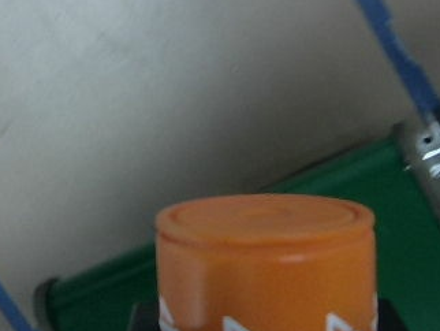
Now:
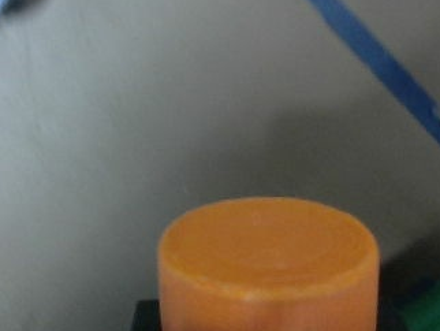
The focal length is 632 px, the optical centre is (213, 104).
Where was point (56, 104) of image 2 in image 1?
out of view
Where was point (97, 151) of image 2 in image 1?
out of view
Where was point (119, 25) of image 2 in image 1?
out of view
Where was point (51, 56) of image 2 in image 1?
out of view
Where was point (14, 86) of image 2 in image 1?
out of view
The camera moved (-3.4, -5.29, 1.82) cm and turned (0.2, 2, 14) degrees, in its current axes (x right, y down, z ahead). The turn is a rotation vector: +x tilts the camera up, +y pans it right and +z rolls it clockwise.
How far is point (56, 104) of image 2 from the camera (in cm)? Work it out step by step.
In image 1: out of view, so can't triangulate
Estimated depth: about 26.6 cm
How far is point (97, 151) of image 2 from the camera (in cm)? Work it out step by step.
In image 1: out of view, so can't triangulate
Estimated depth: about 27.1 cm
